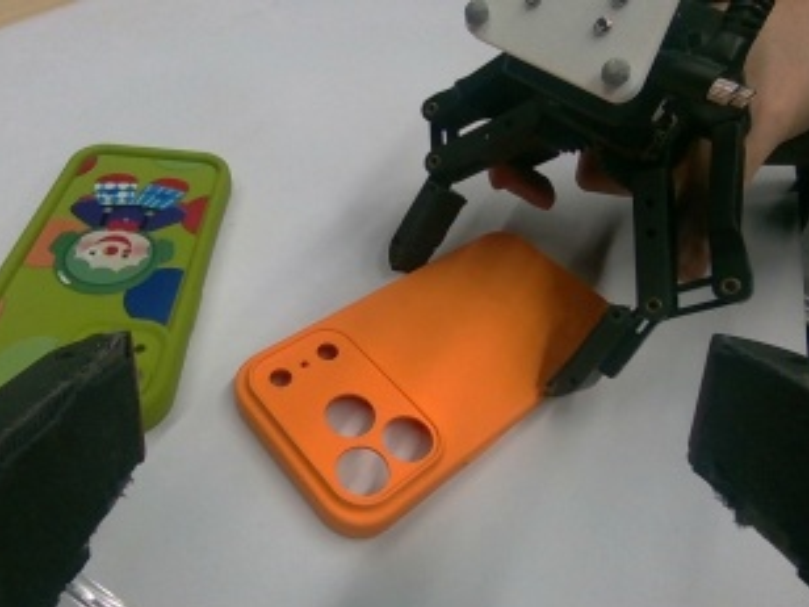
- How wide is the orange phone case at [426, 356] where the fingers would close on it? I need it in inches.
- 3.0 inches
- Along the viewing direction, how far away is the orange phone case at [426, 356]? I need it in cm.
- 21.3 centimetres
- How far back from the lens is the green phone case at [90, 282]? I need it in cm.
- 22.0 centimetres
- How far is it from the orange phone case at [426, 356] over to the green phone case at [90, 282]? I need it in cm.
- 13.2 centimetres
